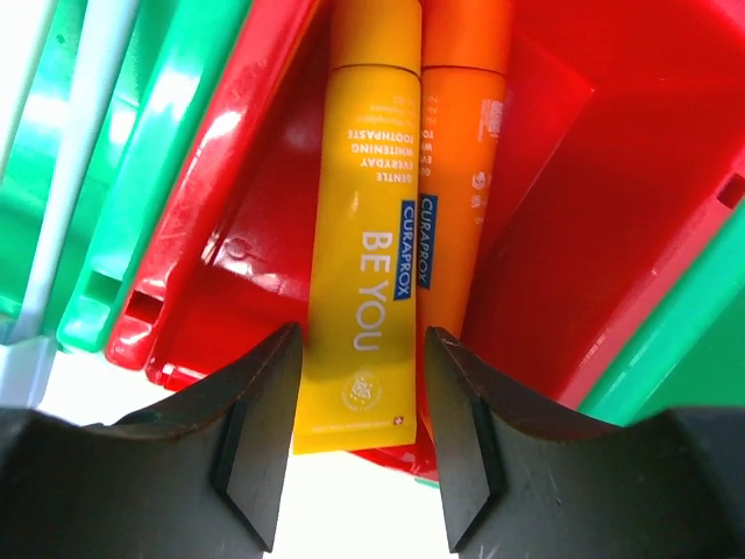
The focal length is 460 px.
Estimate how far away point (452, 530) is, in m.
0.10
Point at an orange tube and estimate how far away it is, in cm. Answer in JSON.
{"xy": [467, 32], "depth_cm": 13.2}
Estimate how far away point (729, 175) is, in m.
0.11
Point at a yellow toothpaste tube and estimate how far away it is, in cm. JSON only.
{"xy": [357, 390], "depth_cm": 15.0}
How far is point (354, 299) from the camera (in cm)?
14.1
